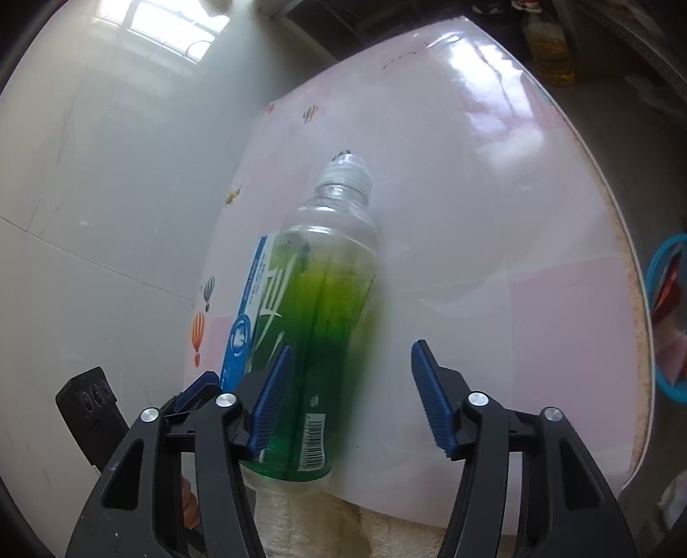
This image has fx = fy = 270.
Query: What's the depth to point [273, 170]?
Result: Approximately 39.4 cm
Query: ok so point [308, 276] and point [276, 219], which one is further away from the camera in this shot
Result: Point [276, 219]
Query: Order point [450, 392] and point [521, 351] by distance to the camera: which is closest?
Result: Point [450, 392]
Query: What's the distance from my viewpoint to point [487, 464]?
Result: Approximately 4.7 cm
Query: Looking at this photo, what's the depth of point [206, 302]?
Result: Approximately 40.2 cm
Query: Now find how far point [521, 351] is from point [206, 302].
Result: Approximately 43.1 cm
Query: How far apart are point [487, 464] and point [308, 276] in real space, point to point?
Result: Approximately 11.6 cm
